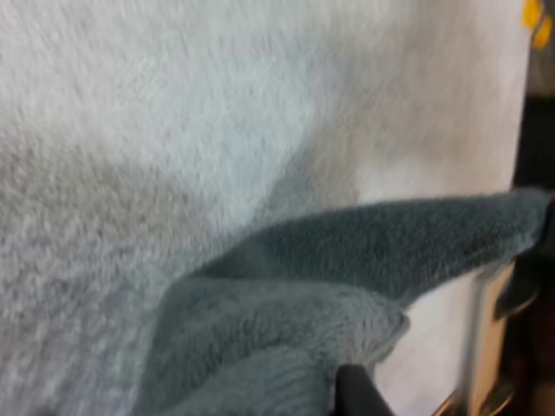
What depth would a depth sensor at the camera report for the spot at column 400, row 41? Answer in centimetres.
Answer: 32.8
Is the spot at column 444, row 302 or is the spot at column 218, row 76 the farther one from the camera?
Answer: spot at column 444, row 302
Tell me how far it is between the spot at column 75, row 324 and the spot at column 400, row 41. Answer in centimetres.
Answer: 24.9
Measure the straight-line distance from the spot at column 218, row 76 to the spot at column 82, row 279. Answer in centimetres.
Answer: 9.4
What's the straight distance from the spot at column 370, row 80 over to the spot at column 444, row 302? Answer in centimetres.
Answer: 26.3
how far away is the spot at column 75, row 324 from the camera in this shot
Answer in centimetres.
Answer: 18.6
